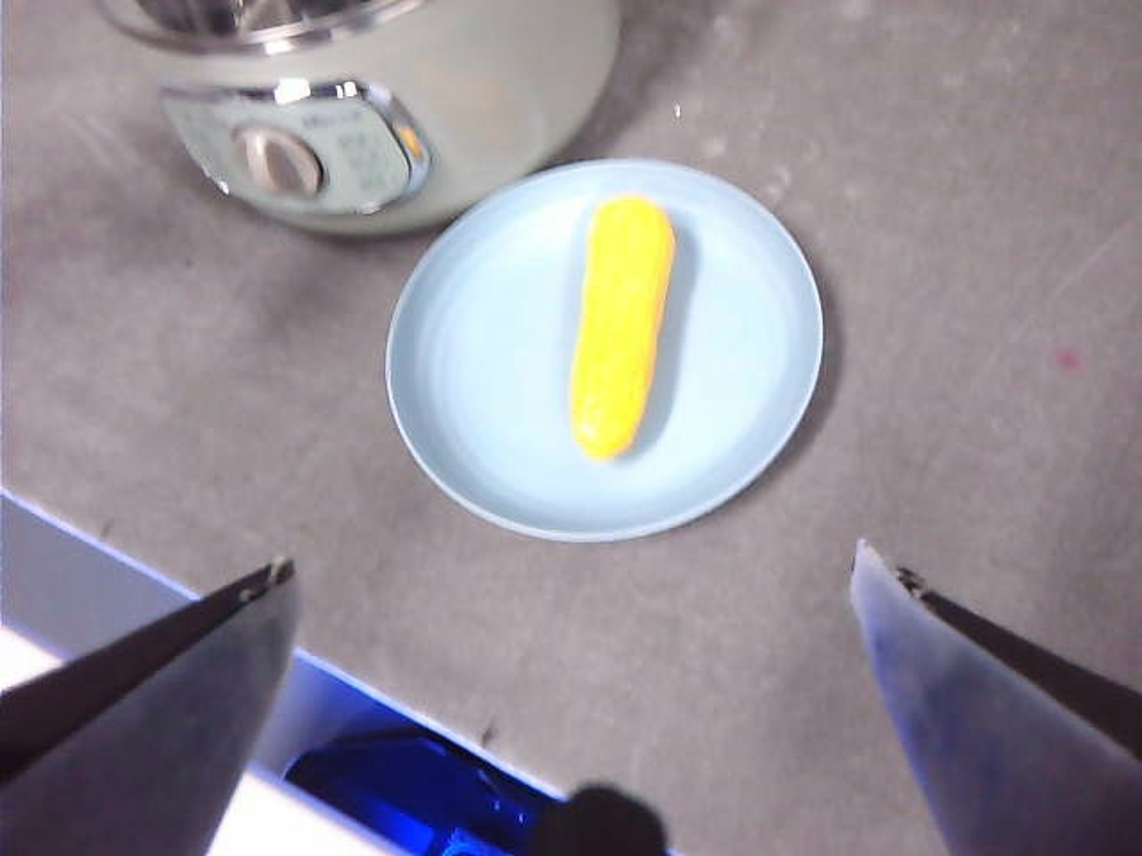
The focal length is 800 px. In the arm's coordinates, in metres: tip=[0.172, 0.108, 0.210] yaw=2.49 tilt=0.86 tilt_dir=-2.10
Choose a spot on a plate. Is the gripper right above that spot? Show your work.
Plate: at (486, 320)
Where the gripper would land: (653, 733)
Error right in the picture ≈ -0.077 m
Error up in the picture ≈ 0.194 m
Picture right, in the arm's axes = (cos(yaw), sin(yaw)) = (cos(2.49), sin(2.49)) = (-0.795, 0.606)
Picture up, in the arm's axes = (-sin(yaw), cos(yaw)) = (-0.606, -0.795)
Move = error right * picture right + error up * picture up = -0.077 * (-0.795, 0.606) + 0.194 * (-0.606, -0.795) = (-0.056, -0.201) m
Goal = tip + move = (0.172, 0.108) + (-0.056, -0.201) = (0.116, -0.093) m
Length of the move = sqrt((-0.056)^2 + (-0.201)^2) = 0.209 m
Lined up (within 0.02 m)? 0.209 >= 0.02, so no
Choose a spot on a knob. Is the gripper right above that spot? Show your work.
Knob: at (279, 161)
Where the gripper would land: (653, 733)
Error right in the picture ≈ -0.156 m
Error up in the picture ≈ 0.232 m
Picture right, in the arm's axes = (cos(yaw), sin(yaw)) = (cos(2.49), sin(2.49)) = (-0.795, 0.606)
Picture up, in the arm's axes = (-sin(yaw), cos(yaw)) = (-0.606, -0.795)
Move = error right * picture right + error up * picture up = -0.156 * (-0.795, 0.606) + 0.232 * (-0.606, -0.795) = (-0.017, -0.279) m
Goal = tip + move = (0.172, 0.108) + (-0.017, -0.279) = (0.155, -0.171) m
Length of the move = sqrt((-0.017)^2 + (-0.279)^2) = 0.280 m
Lined up (within 0.02 m)? 0.280 >= 0.02, so no
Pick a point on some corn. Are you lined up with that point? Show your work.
Corn: at (632, 236)
Where the gripper would land: (653, 733)
Error right in the picture ≈ -0.001 m
Error up in the picture ≈ 0.207 m
Picture right, in the arm's axes = (cos(yaw), sin(yaw)) = (cos(2.49), sin(2.49)) = (-0.795, 0.606)
Picture up, in the arm's axes = (-sin(yaw), cos(yaw)) = (-0.606, -0.795)
Move = error right * picture right + error up * picture up = -0.001 * (-0.795, 0.606) + 0.207 * (-0.606, -0.795) = (-0.125, -0.165) m
Goal = tip + move = (0.172, 0.108) + (-0.125, -0.165) = (0.047, -0.057) m
Length of the move = sqrt((-0.125)^2 + (-0.165)^2) = 0.207 m
Lined up (within 0.02 m)? 0.207 >= 0.02, so no
